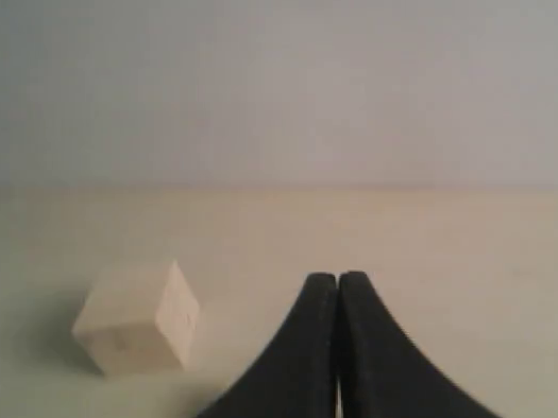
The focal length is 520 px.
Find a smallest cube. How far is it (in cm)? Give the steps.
Position in the image: (135, 324)
Opposite edges: (74, 326), (198, 312)
Span in the image = √((198 - 74)² + (326 - 312)²) = 125 px
Actual span ≈ 12.0 cm
Depth = focal length · actual span / span in the image = 520 · 12.0 / 125 = 49.9 cm
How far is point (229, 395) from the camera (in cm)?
7.2
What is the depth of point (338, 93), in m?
0.616
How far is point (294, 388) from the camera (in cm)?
7.3
